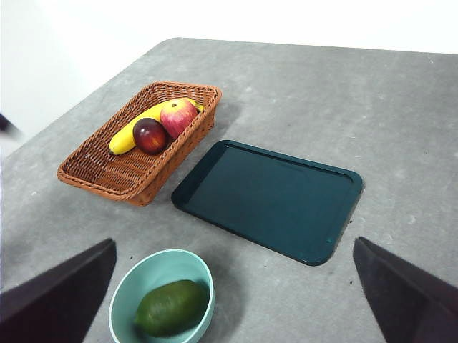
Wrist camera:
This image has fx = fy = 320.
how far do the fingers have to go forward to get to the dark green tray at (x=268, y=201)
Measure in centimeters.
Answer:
Along where the gripper points, the separation between its tips and the dark green tray at (x=268, y=201) is 33.3 centimeters.
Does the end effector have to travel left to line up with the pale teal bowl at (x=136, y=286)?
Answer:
yep
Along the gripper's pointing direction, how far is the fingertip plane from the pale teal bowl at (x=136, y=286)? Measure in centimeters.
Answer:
Depth-wise, along the approach, the pale teal bowl at (x=136, y=286) lies in front of the fingers by 21.0 centimeters.
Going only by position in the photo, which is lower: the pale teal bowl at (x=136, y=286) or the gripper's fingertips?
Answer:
The pale teal bowl at (x=136, y=286) is lower in the photo.
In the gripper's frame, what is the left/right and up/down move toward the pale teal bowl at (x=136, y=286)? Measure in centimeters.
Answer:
The alignment correction needed for the pale teal bowl at (x=136, y=286) in the gripper frame is 11.9 centimeters left and 20.0 centimeters down.
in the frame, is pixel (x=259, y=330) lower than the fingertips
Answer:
Yep.
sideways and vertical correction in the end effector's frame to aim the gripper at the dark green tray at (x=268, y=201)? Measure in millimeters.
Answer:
To center the dark green tray at (x=268, y=201) on the tool axis, the gripper moves 51 millimeters right and 148 millimeters down.
